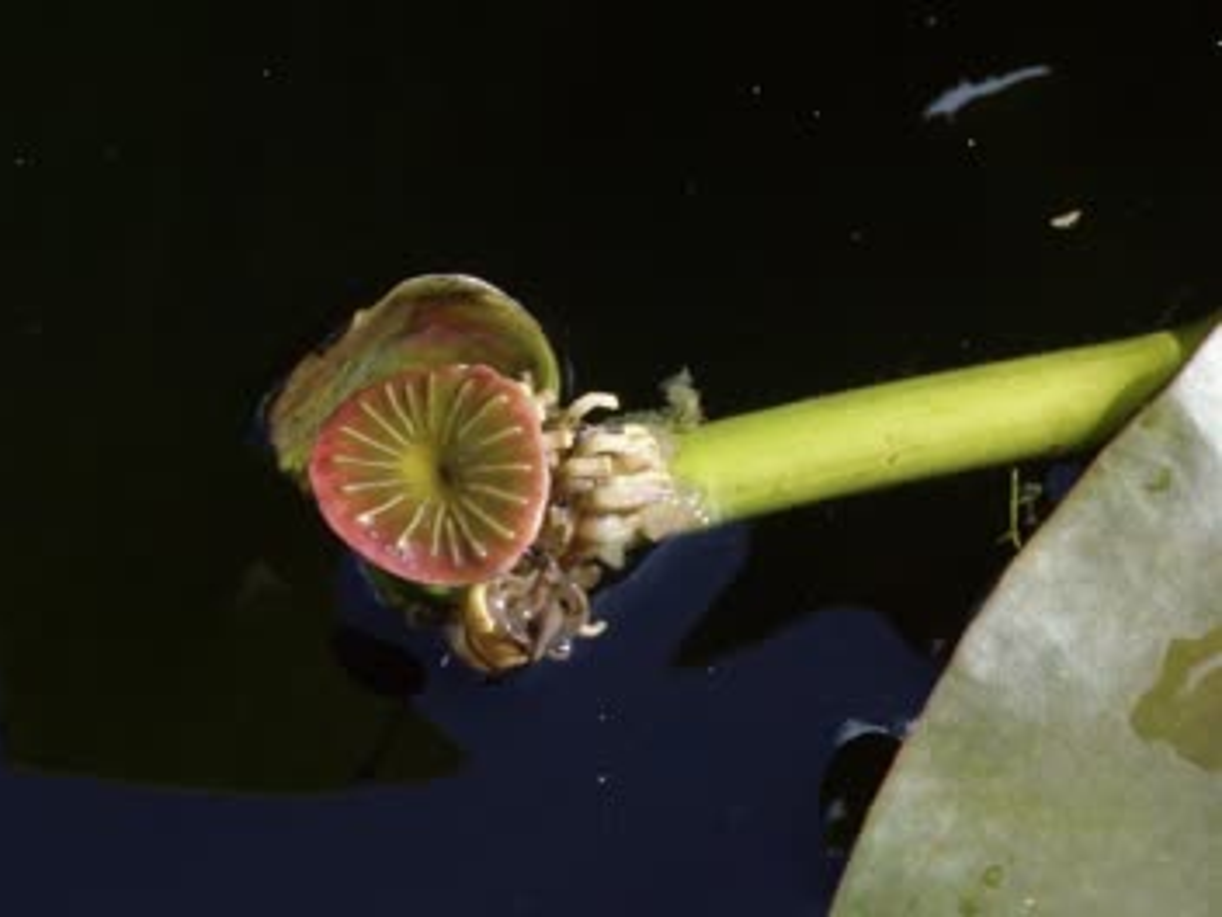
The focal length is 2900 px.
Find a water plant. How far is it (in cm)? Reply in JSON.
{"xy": [602, 477], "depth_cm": 18.3}
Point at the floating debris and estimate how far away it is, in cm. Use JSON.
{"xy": [980, 92], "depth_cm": 20.6}
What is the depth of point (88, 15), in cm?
20.7
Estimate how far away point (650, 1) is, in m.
0.21
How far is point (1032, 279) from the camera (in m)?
0.20
